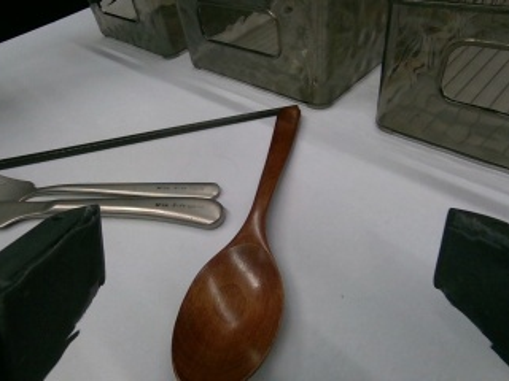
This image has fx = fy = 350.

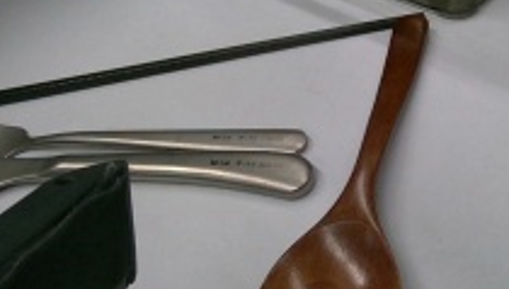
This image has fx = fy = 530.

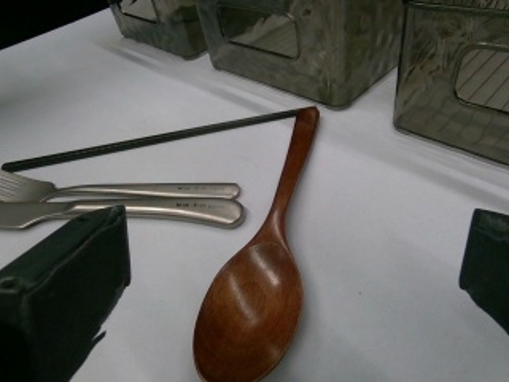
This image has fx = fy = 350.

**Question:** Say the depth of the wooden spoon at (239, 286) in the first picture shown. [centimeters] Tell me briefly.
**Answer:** Somewhere near 14.5 cm.

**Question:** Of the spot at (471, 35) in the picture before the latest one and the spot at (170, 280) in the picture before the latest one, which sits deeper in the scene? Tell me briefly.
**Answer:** The spot at (471, 35) in the picture before the latest one, I'd say.

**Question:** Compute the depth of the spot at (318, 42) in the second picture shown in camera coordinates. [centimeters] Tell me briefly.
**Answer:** Its depth is about 24.7 cm.

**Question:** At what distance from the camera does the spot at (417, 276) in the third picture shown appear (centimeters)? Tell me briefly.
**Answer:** Looks like 14.7 cm.

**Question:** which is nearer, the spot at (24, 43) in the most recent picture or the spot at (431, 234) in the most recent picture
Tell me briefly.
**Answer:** The spot at (431, 234) in the most recent picture sits closer.

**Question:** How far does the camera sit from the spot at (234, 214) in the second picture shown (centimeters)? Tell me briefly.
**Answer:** The spot at (234, 214) in the second picture shown sits about 18.8 cm away.

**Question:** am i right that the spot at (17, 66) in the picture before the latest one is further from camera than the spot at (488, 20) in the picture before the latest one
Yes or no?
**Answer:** yes

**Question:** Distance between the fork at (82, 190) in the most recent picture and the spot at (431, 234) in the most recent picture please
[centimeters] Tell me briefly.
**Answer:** I get 20.7 cm.

